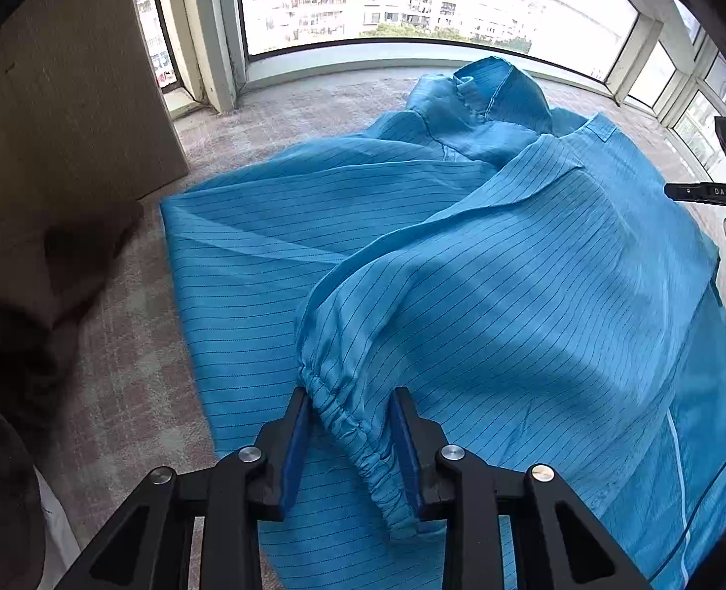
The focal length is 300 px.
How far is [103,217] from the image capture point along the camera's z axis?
0.462ft

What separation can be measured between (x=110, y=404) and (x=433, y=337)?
161mm

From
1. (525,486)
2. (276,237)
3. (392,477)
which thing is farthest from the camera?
(276,237)

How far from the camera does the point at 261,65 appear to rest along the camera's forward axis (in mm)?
227

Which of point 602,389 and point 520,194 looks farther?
point 520,194

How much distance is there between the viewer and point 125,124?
12.5cm

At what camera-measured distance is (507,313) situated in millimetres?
112

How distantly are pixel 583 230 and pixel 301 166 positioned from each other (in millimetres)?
166

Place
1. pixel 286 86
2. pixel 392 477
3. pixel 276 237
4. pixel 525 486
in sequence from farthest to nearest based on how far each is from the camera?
pixel 286 86 > pixel 276 237 > pixel 392 477 > pixel 525 486

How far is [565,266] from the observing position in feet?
0.426

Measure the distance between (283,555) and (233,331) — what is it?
0.309ft

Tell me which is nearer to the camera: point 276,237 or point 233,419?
point 233,419

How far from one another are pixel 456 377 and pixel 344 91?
253 millimetres

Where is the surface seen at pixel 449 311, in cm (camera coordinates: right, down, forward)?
(3.3, 0.6, 11.1)

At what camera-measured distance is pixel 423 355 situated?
112 mm

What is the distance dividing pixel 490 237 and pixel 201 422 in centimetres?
15.3

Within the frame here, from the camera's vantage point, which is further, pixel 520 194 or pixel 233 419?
pixel 520 194

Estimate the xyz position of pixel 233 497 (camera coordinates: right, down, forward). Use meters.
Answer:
(-0.030, 0.046, 0.054)

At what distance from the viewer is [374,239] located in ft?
0.479

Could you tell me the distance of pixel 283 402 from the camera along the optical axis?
4.36 inches

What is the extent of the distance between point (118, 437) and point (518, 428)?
0.187 m

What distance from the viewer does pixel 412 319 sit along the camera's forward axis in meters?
0.112

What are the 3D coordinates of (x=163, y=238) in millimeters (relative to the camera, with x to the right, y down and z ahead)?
(-120, -37, 154)
